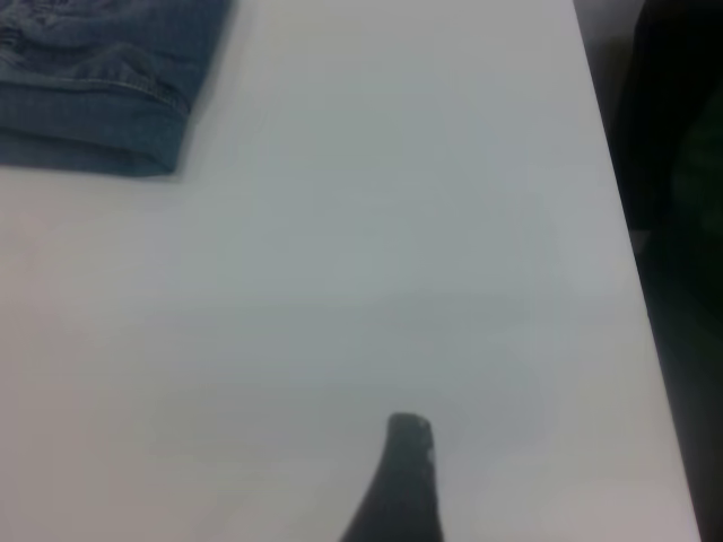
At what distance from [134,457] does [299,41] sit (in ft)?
1.258

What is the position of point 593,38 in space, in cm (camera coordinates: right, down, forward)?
(27.8, -27.9, 81.0)

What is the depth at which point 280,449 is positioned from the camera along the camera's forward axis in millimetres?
416

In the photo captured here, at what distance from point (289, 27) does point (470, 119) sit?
0.628 feet

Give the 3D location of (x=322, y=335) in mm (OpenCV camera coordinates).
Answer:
(-22, 39, 455)

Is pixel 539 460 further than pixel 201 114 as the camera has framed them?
No

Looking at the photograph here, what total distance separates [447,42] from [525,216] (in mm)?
196

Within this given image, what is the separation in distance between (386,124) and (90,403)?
0.305 meters

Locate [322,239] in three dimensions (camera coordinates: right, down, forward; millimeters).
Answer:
(-24, -27, 496)

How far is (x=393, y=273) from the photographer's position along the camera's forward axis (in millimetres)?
481

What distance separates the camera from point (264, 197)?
0.518 m

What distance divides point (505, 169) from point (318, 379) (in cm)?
22.4

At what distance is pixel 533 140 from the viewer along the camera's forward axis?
546 millimetres

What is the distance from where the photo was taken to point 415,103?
570 mm

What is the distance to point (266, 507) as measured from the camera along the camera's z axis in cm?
39.9

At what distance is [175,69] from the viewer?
54.6 centimetres

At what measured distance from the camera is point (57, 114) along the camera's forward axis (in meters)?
0.520

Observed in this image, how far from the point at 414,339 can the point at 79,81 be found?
0.316 metres

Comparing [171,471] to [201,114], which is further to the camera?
[201,114]

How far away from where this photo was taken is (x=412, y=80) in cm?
58.4
